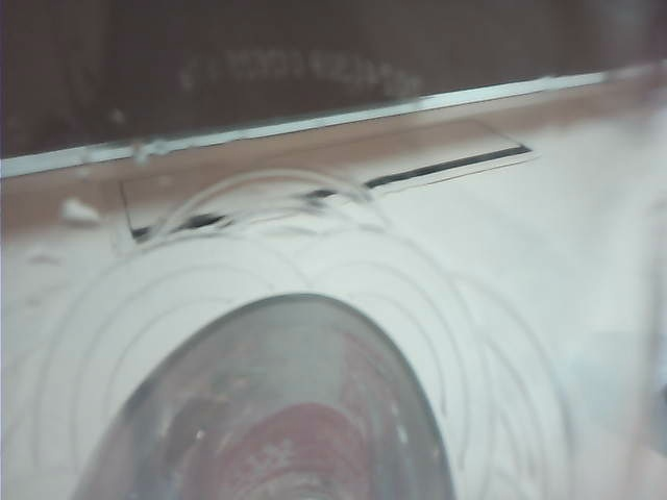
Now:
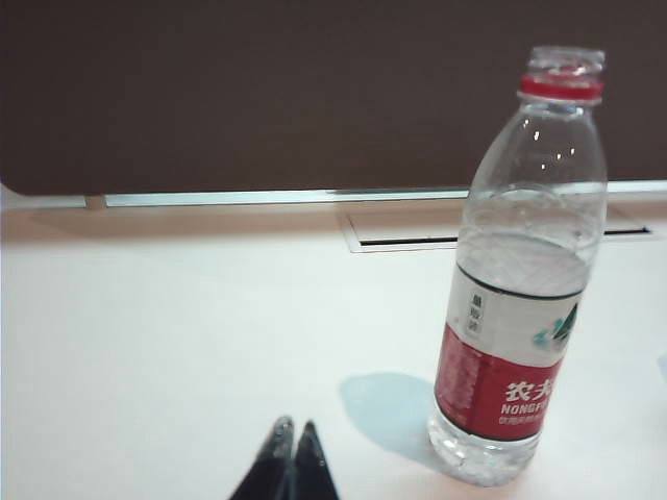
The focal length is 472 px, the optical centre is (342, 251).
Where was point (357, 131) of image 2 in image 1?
[106, 48]
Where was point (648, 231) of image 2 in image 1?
[527, 149]
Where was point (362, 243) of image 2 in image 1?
[135, 233]
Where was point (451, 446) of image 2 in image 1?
out of view
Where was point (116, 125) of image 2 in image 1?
out of view
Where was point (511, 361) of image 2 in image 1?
out of view
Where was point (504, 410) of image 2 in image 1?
out of view
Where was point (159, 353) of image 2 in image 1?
out of view
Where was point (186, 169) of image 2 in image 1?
out of view
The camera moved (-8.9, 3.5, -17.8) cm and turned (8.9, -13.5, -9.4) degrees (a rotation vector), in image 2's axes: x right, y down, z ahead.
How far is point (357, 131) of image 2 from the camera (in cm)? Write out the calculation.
Same point in image 1: (106, 48)
Lens distortion: small
With the camera's turn undone = (106, 48) rotated by (-8.9, 13.5, 9.4) degrees = (266, 119)
Disparity in x = 266 - 357 = -91 px
Pixels from centre = 266 - 342 = -76 px
Depth = (focal length * move right - pixels from centre * move ahead) / disparity = (472 * (-8.9) - (-76) * (-17.8)) / (-91) = (-4200.8 - 1352.8) / (-91) = -5553.6 / (-91) = 61.0 cm
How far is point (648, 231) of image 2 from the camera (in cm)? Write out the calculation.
Same point in image 1: (527, 149)
Lens distortion: small
With the camera's turn undone = (527, 149) rotated by (-8.9, 13.5, 9.4) degrees = (677, 260)
Disparity in x = 677 - 648 = 29 px
Pixels from centre = 677 - 342 = 335 px
Depth = (focal length * move right - pixels from centre * move ahead) / disparity = (472 * (-8.9) - 335 * (-17.8)) / 29 = (-4200.8 - (-5963)) / 29 = 1762.2 / 29 = 60.8 cm
